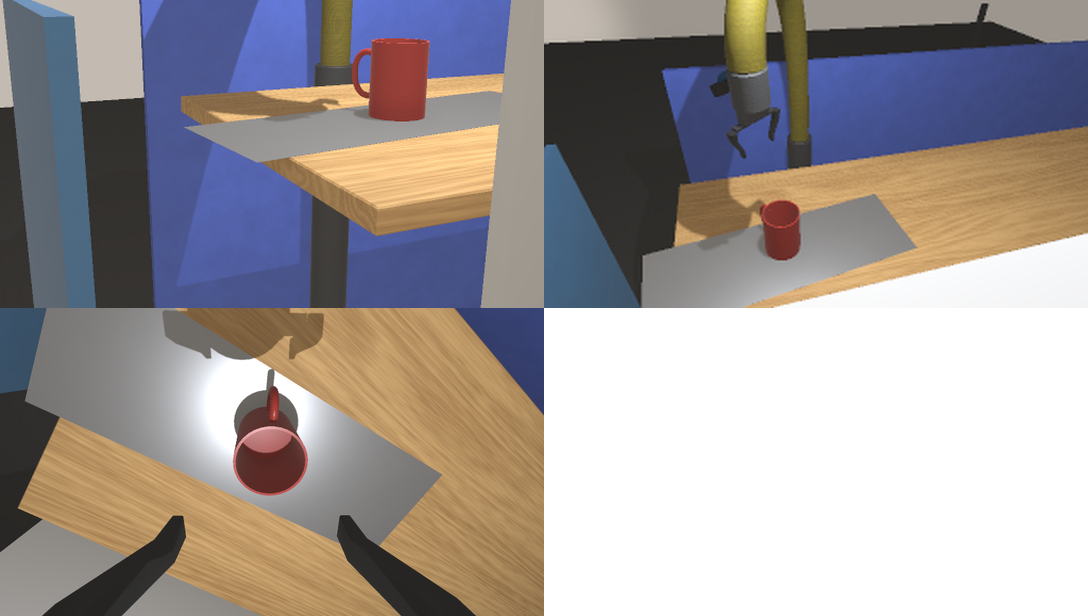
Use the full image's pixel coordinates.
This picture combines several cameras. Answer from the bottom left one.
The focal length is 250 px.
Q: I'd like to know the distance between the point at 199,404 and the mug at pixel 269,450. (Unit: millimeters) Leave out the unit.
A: 126
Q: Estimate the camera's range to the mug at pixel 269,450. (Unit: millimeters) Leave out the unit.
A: 401
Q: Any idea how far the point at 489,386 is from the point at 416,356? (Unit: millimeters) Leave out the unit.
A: 136
